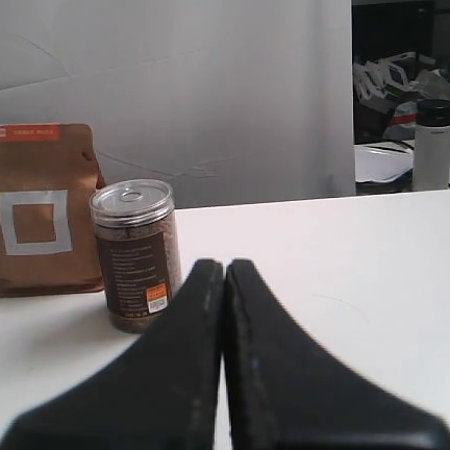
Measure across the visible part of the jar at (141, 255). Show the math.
Physical span ≈ 7.2 cm
Opposite edges: (100, 260), (178, 252)
Span in pixels = √((178 - 100)² + (260 - 252)²) = 78 px
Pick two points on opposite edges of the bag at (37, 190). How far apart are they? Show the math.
Physical span ≈ 18.4 cm
Opposite edges: (35, 125), (42, 294)
Span in pixels = √((42 - 35)² + (294 - 125)²) = 169 px
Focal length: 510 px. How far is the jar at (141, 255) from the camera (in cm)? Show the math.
Depth = focal length · physical span / span in pixels = 510 · 7.2 / 78 = 47.1 cm
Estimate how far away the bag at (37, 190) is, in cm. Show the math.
Depth = focal length · physical span / span in pixels = 510 · 18.4 / 169 = 55.5 cm
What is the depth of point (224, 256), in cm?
60.1
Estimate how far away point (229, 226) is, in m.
0.67
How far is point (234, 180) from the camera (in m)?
0.98
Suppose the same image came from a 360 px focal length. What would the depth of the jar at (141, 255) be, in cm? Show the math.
Depth = focal length · physical span / span in pixels = 360 · 7.2 / 78 = 33.2 cm
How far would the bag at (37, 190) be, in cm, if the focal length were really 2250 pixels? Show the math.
Depth = focal length · physical span / span in pixels = 2250 · 18.4 / 169 = 245.0 cm
